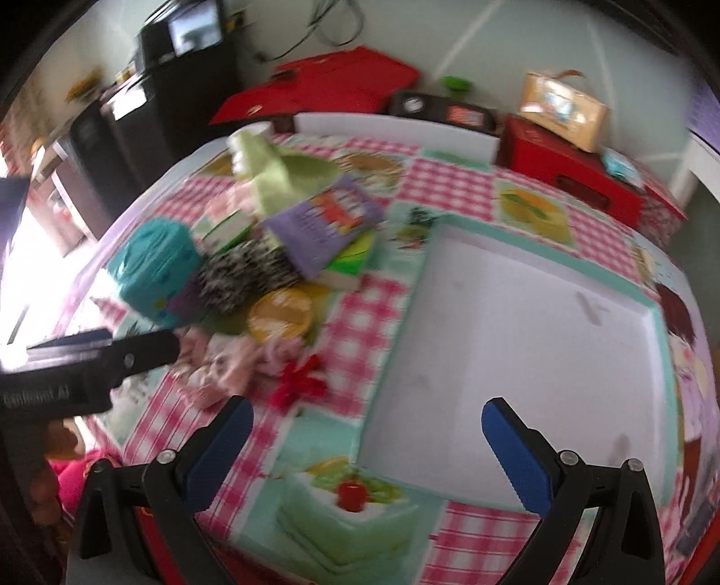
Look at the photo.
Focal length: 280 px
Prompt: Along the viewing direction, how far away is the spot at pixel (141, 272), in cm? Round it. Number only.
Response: 15

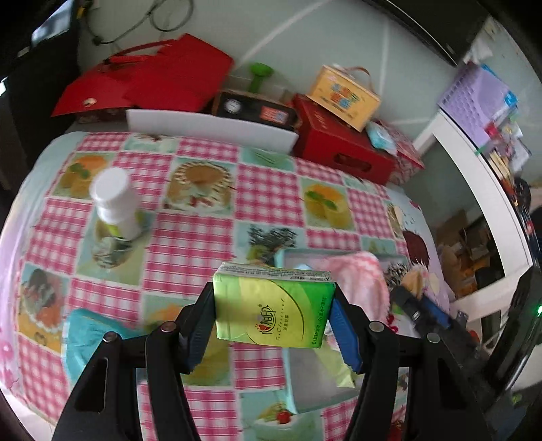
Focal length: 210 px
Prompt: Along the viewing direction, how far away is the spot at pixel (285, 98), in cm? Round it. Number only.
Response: 61

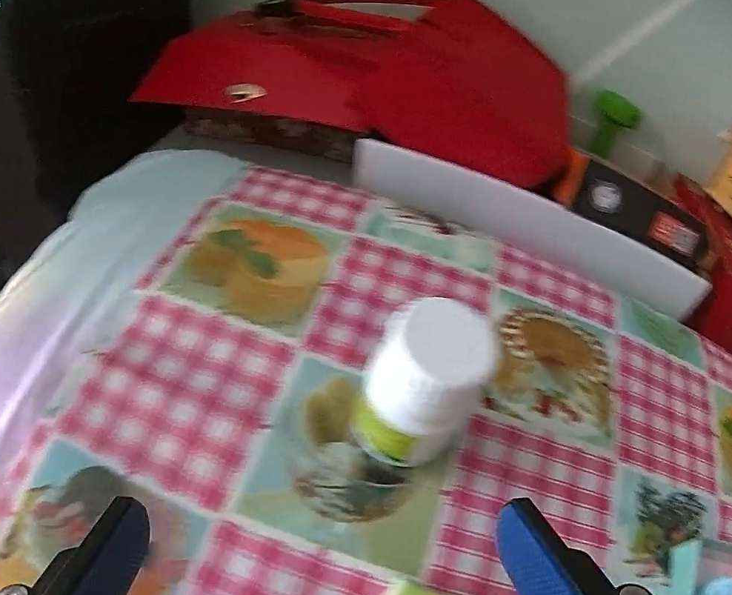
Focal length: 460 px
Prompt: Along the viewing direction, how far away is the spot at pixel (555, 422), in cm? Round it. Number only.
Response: 30

